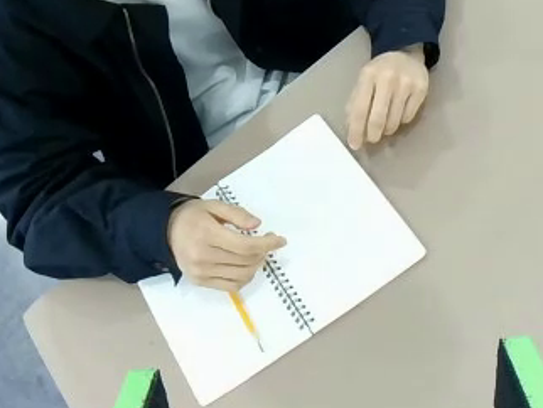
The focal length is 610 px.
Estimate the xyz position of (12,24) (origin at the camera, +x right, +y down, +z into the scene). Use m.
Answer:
(-0.287, -0.197, 0.615)

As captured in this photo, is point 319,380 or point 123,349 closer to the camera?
point 319,380

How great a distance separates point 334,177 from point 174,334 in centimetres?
24.6

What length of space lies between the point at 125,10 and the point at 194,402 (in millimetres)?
442

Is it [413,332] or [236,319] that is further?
[236,319]

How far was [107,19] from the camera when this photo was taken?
2.158 feet

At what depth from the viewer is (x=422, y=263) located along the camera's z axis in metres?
0.607

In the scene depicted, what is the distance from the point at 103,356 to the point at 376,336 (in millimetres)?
310

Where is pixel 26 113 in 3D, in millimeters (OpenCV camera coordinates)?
(-277, -100, 646)

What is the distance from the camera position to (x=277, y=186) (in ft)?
2.233

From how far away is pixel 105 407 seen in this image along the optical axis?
0.649 metres

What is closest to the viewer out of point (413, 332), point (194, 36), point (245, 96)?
point (413, 332)

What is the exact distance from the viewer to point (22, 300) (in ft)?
5.891

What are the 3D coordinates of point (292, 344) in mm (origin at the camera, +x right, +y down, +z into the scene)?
(21, 144, 614)

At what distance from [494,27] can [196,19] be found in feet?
1.228

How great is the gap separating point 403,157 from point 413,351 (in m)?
0.210

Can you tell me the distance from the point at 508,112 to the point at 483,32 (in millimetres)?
111

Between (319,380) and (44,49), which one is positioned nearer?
(319,380)

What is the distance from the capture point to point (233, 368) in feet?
2.040

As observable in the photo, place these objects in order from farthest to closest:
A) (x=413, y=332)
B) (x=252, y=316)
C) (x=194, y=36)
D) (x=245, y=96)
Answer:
1. (x=245, y=96)
2. (x=194, y=36)
3. (x=252, y=316)
4. (x=413, y=332)

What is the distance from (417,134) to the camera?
0.658m

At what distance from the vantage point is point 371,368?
0.585 m

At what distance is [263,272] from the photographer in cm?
64.9
